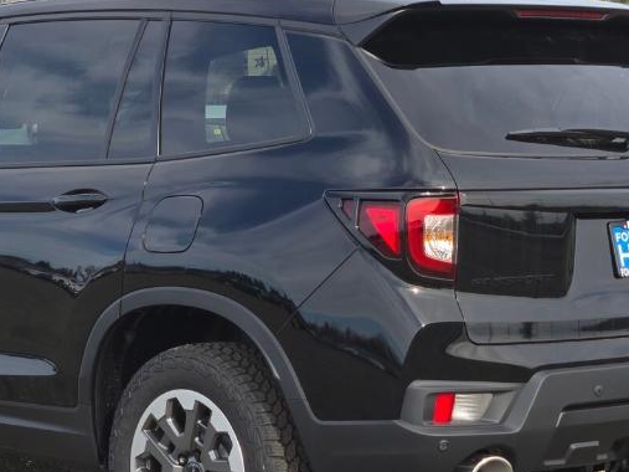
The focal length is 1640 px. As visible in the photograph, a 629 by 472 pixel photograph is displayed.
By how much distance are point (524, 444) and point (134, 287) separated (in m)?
1.26

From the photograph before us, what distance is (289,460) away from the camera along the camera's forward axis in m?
4.65

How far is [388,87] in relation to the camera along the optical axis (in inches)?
181

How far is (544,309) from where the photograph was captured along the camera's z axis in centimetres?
452

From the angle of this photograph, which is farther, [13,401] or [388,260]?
[13,401]

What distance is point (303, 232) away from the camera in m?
4.53

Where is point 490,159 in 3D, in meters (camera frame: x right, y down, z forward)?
(0.48, -0.21, 4.53)

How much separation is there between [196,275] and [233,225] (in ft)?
0.62

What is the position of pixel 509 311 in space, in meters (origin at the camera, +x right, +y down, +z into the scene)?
(0.52, 0.20, 4.47)

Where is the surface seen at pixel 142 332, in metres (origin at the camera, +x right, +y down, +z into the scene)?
(-0.54, 0.30, 5.14)

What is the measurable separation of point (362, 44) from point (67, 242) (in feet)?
3.84

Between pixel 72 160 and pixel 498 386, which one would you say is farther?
pixel 72 160

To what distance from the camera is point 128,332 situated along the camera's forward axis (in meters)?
5.09

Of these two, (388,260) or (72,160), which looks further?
(72,160)

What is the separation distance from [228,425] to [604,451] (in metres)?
1.05

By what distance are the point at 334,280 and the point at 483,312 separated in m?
0.41

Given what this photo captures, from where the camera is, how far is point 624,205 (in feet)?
15.4

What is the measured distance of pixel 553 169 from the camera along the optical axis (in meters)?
4.61

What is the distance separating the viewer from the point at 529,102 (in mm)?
4736

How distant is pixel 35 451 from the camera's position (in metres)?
5.36

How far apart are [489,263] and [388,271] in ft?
0.93
